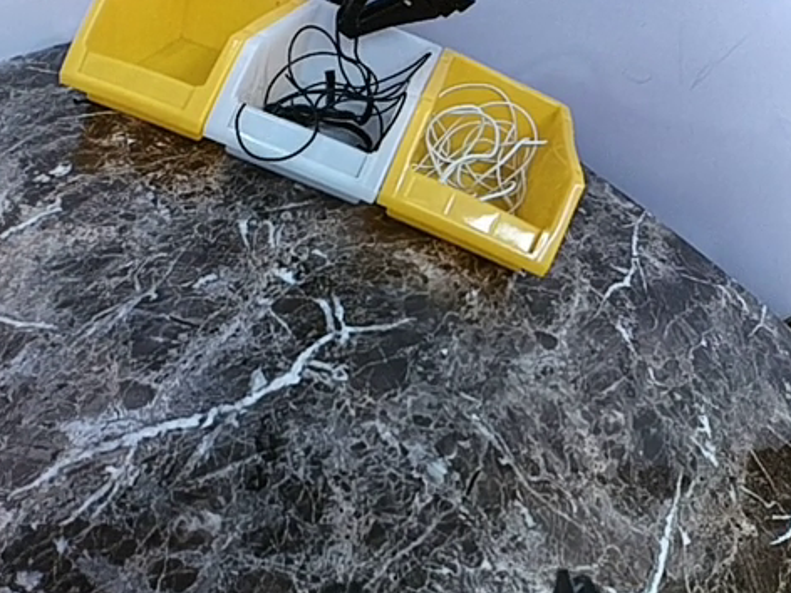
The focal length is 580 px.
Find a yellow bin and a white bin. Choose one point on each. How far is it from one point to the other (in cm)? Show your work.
Yellow bin: at (522, 240), depth ≈ 36.6 cm
White bin: at (332, 165), depth ≈ 34.3 cm
Difference across the image ≈ 12.7 cm
Depth difference = 36.6 - 34.3 = 2.3 cm
Straight-line distance = √(difference across the image² + depth difference²) = √(12.7² + 2.3²) = 12.9 cm
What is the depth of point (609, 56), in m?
0.593
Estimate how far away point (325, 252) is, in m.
0.344
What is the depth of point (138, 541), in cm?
18.8
